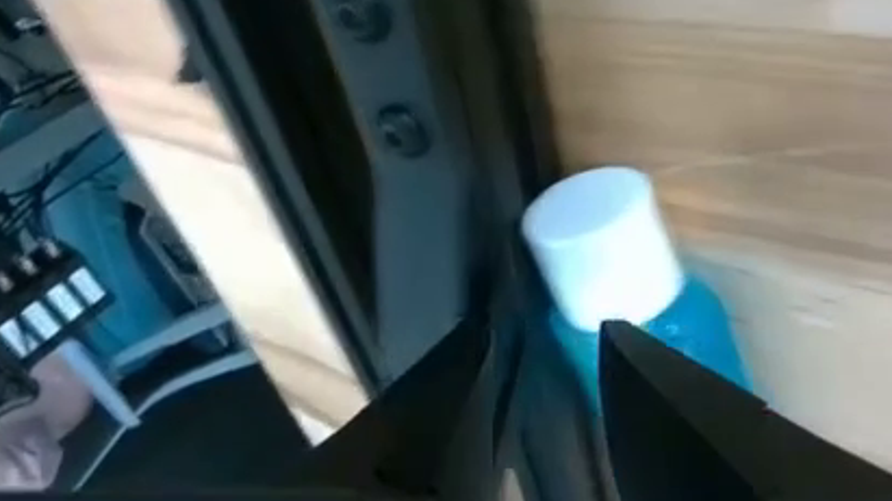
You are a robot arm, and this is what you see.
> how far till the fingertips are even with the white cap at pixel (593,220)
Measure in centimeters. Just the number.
0.8
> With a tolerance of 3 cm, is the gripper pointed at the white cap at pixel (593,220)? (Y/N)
Y.
